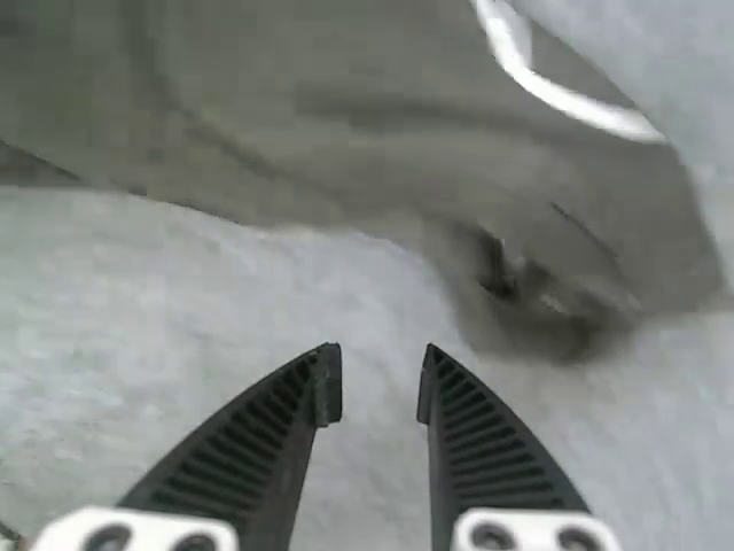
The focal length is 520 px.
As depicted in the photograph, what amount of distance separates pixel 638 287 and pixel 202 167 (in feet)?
0.673

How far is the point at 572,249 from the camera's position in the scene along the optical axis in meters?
0.233

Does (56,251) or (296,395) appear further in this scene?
(56,251)

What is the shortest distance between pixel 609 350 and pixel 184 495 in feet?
0.755

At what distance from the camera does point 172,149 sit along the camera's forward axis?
0.205 m

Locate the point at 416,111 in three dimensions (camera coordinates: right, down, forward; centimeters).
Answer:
(1.5, -6.5, 20.5)

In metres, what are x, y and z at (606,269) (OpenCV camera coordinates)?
(0.106, -0.003, 0.241)

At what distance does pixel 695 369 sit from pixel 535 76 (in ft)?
0.570

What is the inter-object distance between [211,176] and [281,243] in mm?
39

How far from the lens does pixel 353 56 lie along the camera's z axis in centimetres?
19.6

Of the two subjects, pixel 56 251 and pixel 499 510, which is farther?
pixel 56 251

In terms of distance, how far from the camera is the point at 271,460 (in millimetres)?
91

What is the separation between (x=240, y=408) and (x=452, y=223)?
146 mm

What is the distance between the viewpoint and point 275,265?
22.4 cm

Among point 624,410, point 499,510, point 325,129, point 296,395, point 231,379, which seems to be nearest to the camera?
point 499,510

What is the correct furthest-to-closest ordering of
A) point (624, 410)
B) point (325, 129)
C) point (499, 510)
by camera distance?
1. point (624, 410)
2. point (325, 129)
3. point (499, 510)

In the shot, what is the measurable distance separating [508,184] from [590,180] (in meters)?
0.036

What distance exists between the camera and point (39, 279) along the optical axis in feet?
0.699

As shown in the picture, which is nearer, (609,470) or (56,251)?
(56,251)

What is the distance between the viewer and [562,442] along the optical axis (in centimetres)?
27.1

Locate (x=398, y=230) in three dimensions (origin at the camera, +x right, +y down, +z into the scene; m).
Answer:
(0.009, -0.020, 0.226)

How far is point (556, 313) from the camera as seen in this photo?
24.9cm

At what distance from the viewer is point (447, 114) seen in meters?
0.207
